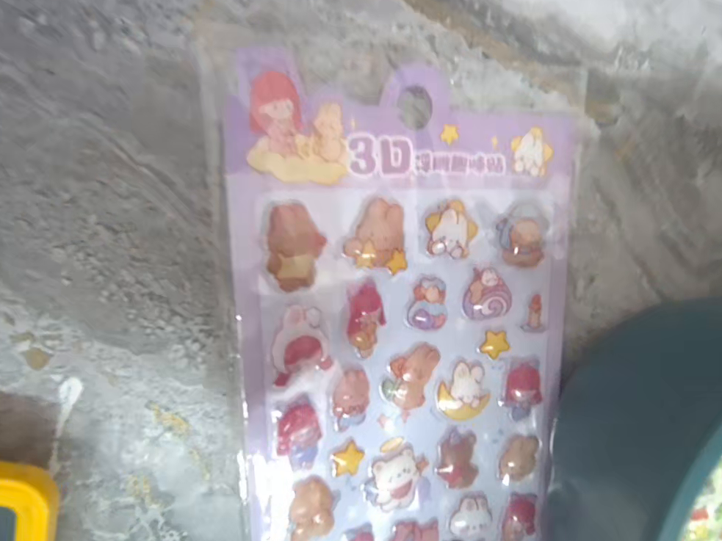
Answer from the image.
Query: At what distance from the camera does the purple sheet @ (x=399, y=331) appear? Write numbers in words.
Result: fourteen centimetres
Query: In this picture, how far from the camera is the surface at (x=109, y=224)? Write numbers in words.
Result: thirteen centimetres
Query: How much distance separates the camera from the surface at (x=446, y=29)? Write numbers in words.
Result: thirteen centimetres
